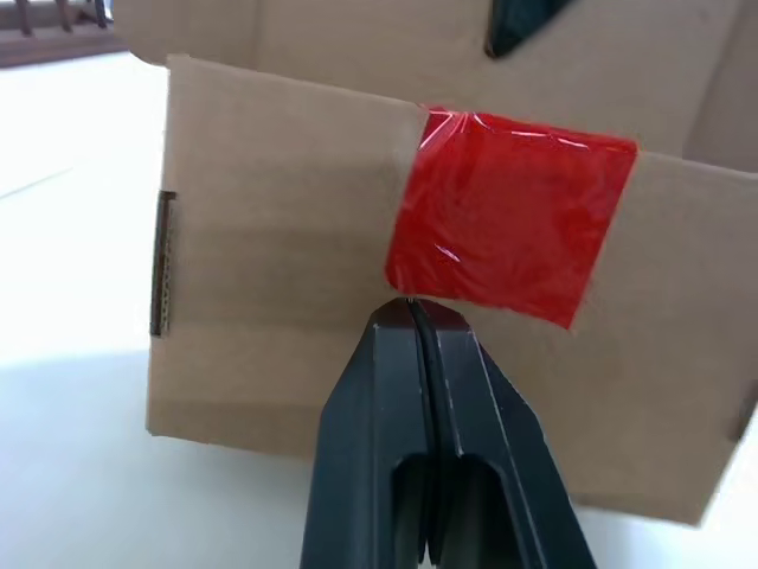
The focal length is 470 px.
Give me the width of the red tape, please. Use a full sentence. The true width of the red tape is 41 mm.
